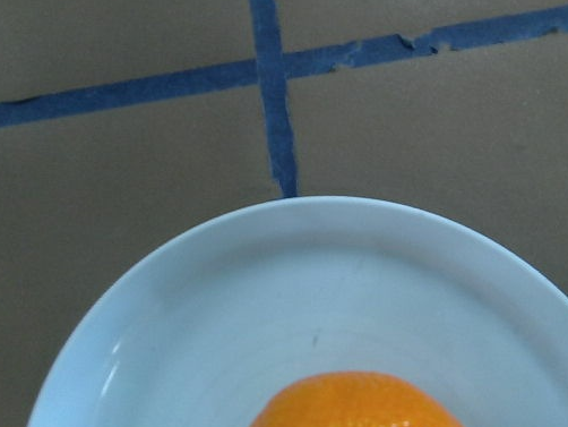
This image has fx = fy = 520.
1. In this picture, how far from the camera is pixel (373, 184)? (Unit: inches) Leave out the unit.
7.0
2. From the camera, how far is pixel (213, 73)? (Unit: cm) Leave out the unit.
19.2
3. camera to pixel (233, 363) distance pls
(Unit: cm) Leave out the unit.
17.4
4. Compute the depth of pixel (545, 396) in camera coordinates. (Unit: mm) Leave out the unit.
156
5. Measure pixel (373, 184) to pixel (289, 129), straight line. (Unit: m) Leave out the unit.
0.036
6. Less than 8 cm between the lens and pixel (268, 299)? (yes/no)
No.
